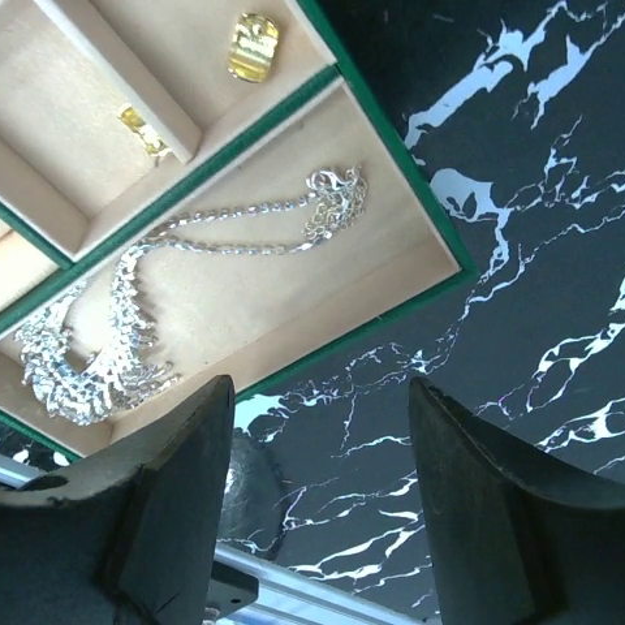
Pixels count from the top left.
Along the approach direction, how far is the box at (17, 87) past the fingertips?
42 mm

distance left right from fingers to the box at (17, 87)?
74 mm left

